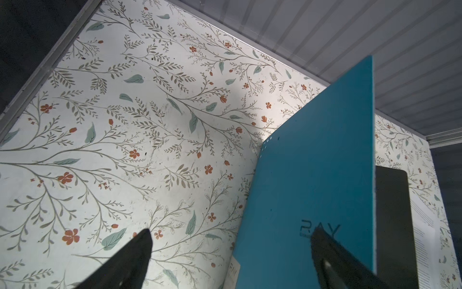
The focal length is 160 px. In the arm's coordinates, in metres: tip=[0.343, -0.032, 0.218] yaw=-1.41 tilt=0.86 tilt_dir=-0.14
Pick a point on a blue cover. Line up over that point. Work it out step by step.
Blue cover: pixel (313, 181)
Going straight down, the gripper lands at: (189, 217)
Offset right in the image ≈ 0.086 m
Offset up in the image ≈ 0.036 m
Image right, in the arm's axes = (cos(yaw), sin(yaw)) = (cos(-1.41), sin(-1.41)) = (0.160, -0.987)
Image up, in the arm's axes = (-sin(yaw), cos(yaw)) = (0.987, 0.160)
Move = offset right × image right + offset up × image up = 0.086 × (0.160, -0.987) + 0.036 × (0.987, 0.160) = (0.049, -0.079) m
New position = tip + move = (0.343, -0.032) + (0.049, -0.079) = (0.392, -0.111) m
Length of the move = √(0.049² + (-0.079)²) = 0.093 m
Lined up already (within 0.02 m)? 0.093 ≥ 0.02, so no
